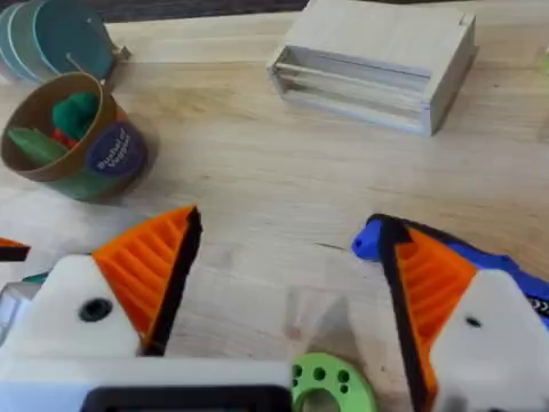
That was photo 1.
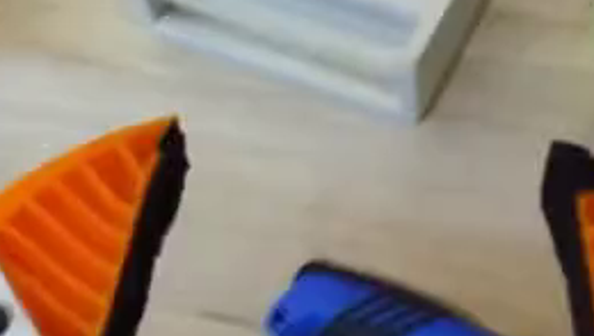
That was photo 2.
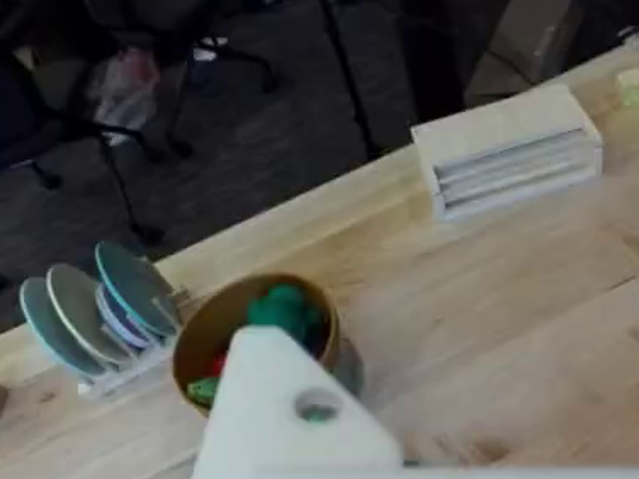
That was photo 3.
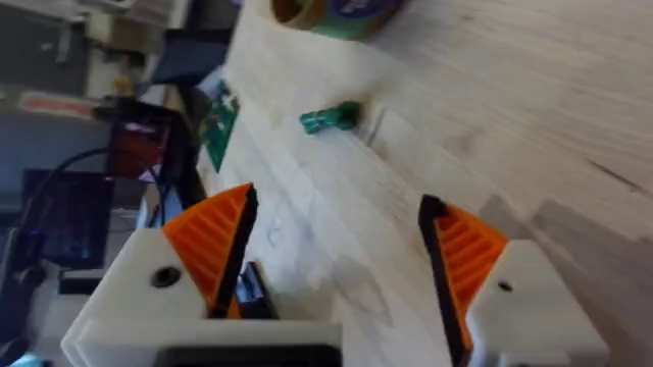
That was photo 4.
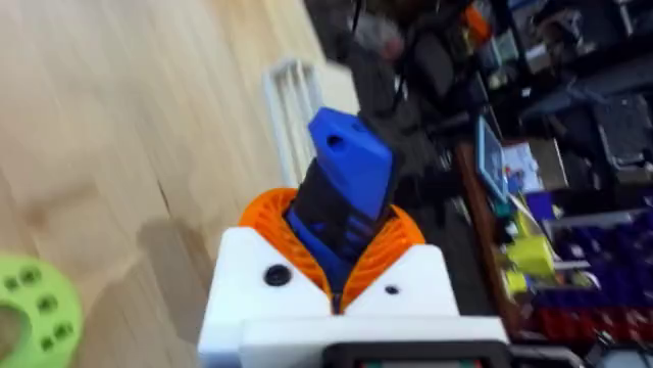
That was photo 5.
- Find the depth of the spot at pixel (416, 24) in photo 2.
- The spot at pixel (416, 24) in photo 2 is at a depth of 0.436 m.
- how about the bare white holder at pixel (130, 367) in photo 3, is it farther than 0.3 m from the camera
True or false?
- True
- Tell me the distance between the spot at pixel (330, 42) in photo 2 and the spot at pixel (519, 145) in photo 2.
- distance from the spot at pixel (330, 42) in photo 2 to the spot at pixel (519, 145) in photo 2 is roughly 0.121 m
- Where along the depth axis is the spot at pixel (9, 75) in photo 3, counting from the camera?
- As far as I can tell, the spot at pixel (9, 75) in photo 3 is 1.876 m from the camera.
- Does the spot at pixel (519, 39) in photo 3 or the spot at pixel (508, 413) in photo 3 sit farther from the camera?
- Of the spot at pixel (519, 39) in photo 3 and the spot at pixel (508, 413) in photo 3, the one sitting further away is the spot at pixel (519, 39) in photo 3.
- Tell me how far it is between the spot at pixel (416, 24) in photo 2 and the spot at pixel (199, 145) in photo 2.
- The spot at pixel (199, 145) in photo 2 lies at a distance from the spot at pixel (416, 24) in photo 2 of about 0.138 m.
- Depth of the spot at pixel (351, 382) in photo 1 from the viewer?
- The depth of the spot at pixel (351, 382) in photo 1 is 0.317 m.
